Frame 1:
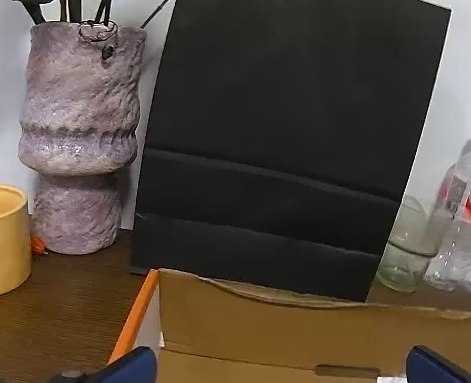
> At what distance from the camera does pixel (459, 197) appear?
Approx. 44.0 cm
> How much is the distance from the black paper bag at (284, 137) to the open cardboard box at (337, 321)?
Approx. 17.2 cm
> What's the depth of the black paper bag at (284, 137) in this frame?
Approx. 35.9 cm
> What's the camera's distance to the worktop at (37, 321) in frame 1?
Approx. 29.0 cm
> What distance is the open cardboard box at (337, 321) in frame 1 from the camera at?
Approx. 27.5 cm
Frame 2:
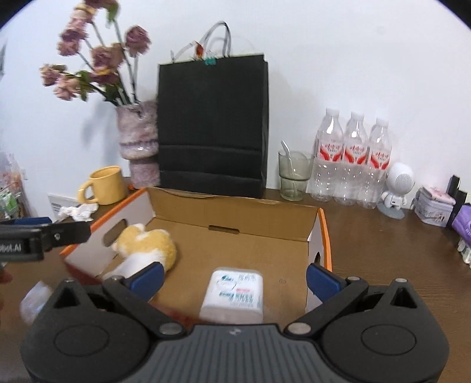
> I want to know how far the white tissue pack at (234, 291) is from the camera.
Approx. 22.7 cm
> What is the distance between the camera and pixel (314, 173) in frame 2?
Approx. 49.4 cm
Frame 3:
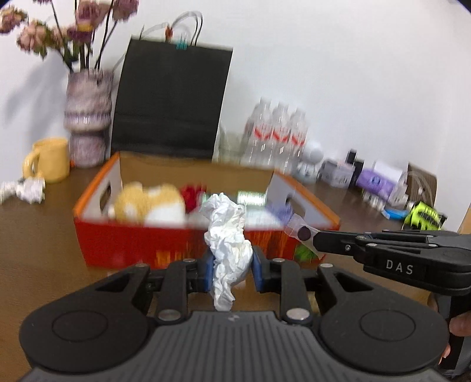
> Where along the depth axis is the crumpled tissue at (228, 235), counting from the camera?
Approx. 12.9 cm
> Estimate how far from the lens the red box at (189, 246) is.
Approx. 22.1 cm
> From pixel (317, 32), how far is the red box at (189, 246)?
Approx. 76.0 cm
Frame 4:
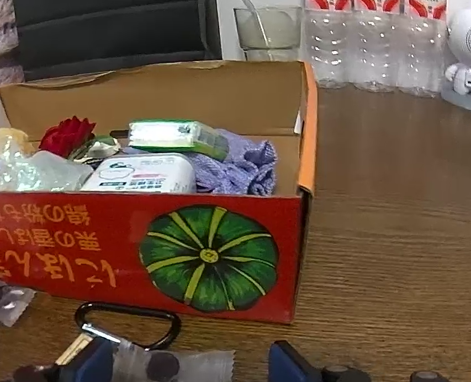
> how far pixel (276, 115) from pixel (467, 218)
Approx. 18.6 cm
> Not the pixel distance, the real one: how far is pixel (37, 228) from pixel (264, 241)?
Approx. 10.4 cm
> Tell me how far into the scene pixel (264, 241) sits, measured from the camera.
Approx. 15.8 cm
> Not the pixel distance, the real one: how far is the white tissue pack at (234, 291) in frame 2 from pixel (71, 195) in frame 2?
Approx. 106.4 cm
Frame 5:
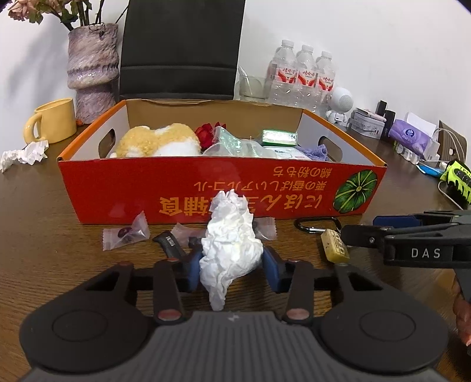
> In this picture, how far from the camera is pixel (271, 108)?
Approx. 37.0 cm
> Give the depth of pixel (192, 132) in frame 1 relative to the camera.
Approx. 35.9 cm
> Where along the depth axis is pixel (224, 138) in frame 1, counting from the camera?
Approx. 36.1 cm
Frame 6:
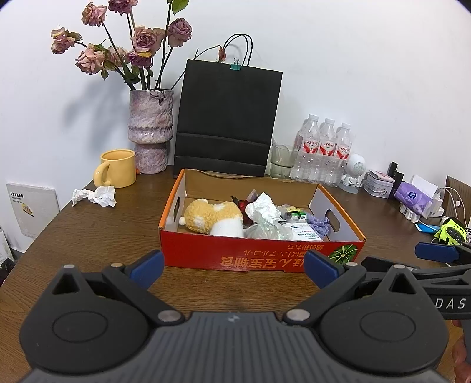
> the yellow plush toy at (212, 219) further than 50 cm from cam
Nope
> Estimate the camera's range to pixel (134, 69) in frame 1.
Approx. 37.4 cm
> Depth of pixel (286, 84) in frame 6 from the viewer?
Approx. 61.0 cm
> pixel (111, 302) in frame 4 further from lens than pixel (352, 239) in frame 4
Nope
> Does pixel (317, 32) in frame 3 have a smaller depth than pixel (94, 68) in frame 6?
Nope
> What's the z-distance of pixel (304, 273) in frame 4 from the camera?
Approx. 21.6 cm
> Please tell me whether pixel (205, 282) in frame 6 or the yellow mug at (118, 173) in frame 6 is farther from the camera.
The yellow mug at (118, 173) in frame 6
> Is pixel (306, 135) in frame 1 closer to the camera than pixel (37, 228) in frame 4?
Nope
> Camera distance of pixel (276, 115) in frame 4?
Approx. 36.7 cm
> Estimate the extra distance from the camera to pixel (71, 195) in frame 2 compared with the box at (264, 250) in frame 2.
Approx. 51.4 cm
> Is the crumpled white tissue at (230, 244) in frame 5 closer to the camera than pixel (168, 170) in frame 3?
Yep
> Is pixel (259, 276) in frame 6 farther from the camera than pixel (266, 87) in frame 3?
Nope
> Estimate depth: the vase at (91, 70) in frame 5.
Approx. 34.1 cm
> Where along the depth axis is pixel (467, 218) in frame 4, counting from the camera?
Approx. 25.8 cm
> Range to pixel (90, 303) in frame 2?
Approx. 6.0 cm
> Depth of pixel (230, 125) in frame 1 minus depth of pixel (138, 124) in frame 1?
Approx. -6.3 cm
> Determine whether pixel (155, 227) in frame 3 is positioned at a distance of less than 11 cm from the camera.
Nope
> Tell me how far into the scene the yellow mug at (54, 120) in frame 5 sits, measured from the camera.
Approx. 30.4 cm
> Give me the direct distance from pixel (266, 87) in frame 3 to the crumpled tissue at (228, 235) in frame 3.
Approx. 60.5 cm
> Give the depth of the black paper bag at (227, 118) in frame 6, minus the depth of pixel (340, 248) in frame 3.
37.5 cm
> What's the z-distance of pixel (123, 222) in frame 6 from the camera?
Approx. 38.9 cm
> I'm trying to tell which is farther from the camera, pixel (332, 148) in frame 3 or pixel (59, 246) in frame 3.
Pixel (332, 148) in frame 3
